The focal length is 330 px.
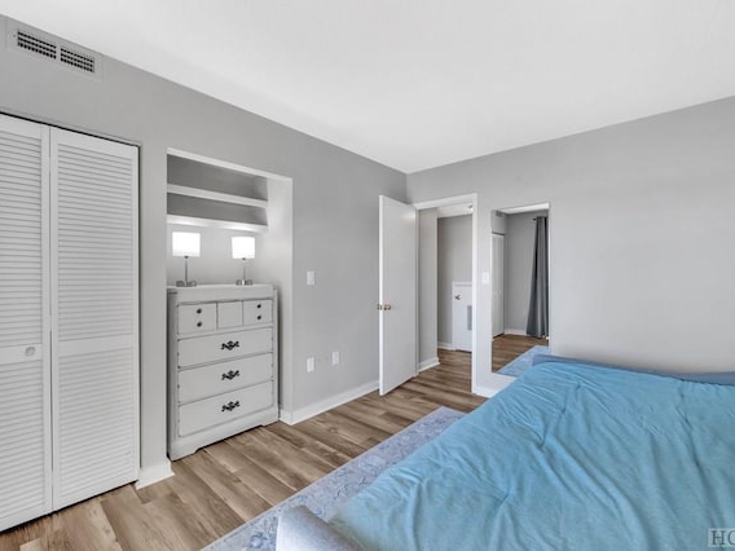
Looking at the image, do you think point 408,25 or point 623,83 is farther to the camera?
point 623,83

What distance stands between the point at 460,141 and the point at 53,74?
9.12 feet

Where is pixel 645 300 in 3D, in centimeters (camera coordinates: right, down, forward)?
(215, 20, 243)

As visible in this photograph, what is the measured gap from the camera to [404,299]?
364cm

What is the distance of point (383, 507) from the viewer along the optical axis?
950mm

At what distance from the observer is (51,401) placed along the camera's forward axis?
68.3 inches

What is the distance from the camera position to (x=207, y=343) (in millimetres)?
2385

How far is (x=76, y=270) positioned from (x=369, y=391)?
2.60 metres

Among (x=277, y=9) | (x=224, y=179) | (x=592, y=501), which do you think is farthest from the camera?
(x=224, y=179)

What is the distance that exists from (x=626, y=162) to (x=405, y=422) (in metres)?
2.77

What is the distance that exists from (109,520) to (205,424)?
0.70 m

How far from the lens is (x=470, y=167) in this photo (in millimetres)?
3401

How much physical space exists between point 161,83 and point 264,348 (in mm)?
1955

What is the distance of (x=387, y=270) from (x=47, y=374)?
2515 millimetres

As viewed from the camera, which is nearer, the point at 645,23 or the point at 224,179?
the point at 645,23

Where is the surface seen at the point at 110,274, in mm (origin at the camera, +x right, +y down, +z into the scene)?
(-1448, -3, 1905)

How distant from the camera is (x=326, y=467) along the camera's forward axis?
2127mm

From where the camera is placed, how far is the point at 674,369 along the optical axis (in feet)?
7.60

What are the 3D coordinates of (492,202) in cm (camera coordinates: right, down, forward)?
(127, -73, 322)

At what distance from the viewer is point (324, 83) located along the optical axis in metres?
2.11

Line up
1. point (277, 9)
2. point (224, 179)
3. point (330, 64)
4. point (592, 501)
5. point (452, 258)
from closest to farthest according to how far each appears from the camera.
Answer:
point (592, 501) → point (277, 9) → point (330, 64) → point (224, 179) → point (452, 258)

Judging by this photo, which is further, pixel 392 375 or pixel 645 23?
pixel 392 375

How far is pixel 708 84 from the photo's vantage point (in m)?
2.01
